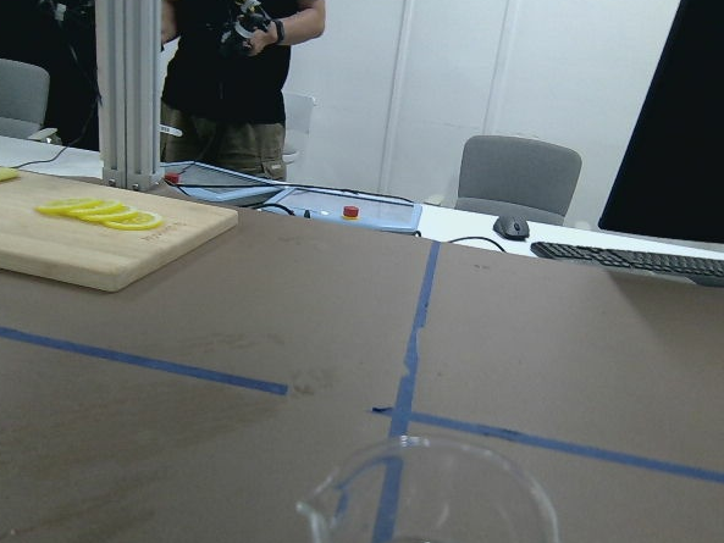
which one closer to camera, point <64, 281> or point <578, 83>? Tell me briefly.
The nearer one is point <64, 281>.
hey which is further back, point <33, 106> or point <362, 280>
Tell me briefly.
I'd go with point <33, 106>.
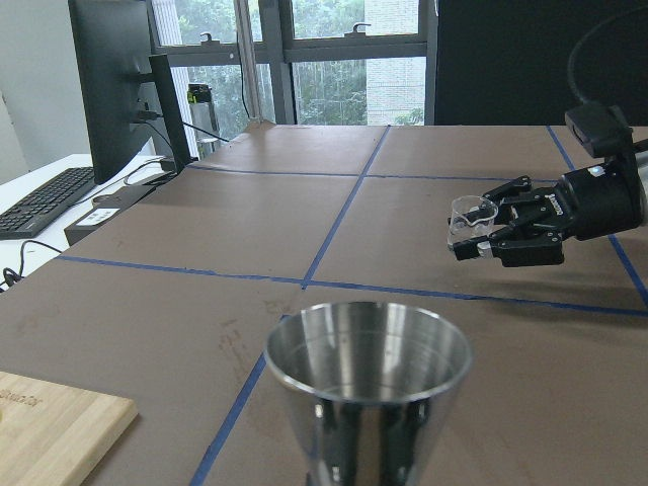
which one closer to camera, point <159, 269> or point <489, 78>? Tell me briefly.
The nearer one is point <159, 269>.
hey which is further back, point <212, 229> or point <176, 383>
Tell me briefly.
I'd go with point <212, 229>.
